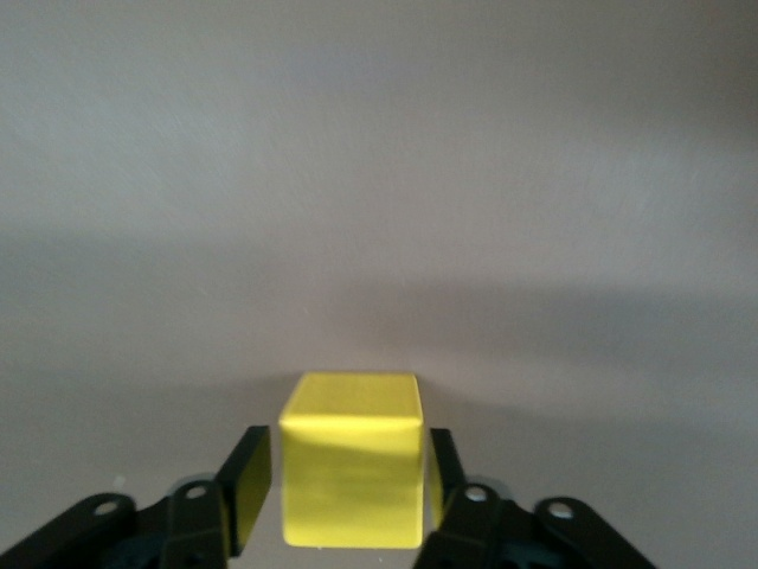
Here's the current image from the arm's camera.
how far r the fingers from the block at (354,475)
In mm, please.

12

